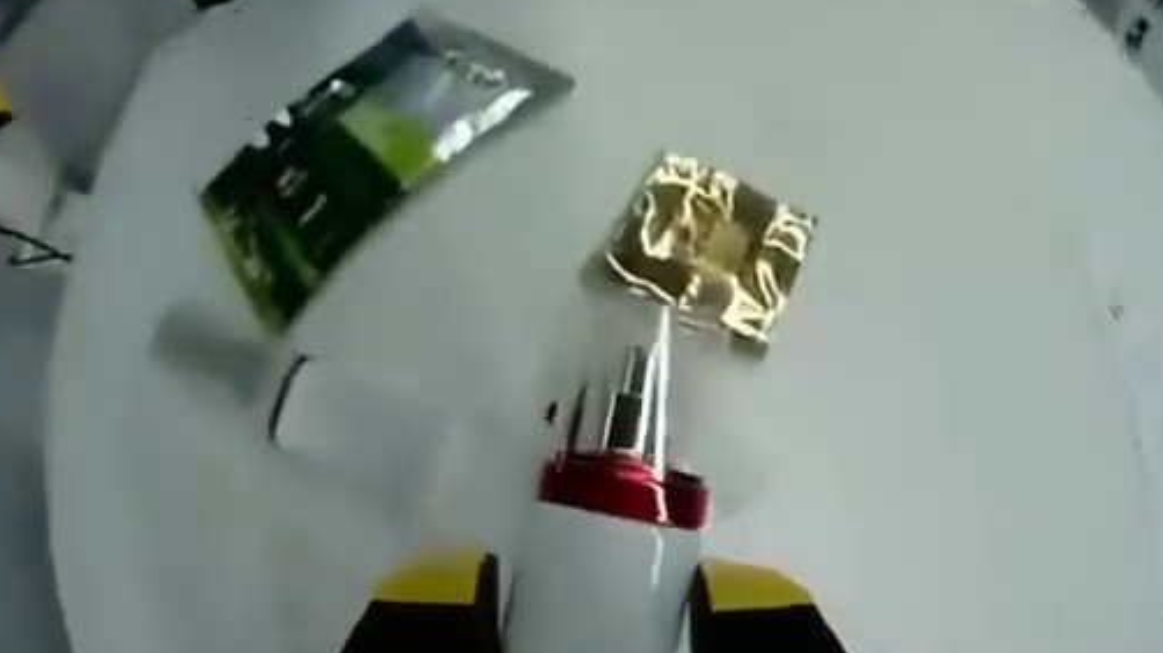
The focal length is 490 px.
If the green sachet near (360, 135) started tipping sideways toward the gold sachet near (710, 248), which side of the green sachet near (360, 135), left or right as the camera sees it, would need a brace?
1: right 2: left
1
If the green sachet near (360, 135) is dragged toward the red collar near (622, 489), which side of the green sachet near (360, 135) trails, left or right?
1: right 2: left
2
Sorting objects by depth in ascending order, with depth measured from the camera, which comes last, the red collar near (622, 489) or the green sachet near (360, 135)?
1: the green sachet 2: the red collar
1
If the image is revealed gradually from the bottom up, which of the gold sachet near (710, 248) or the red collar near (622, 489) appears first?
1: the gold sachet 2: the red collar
2
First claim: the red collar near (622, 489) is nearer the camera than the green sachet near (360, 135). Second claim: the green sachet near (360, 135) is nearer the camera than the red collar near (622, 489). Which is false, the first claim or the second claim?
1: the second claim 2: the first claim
1
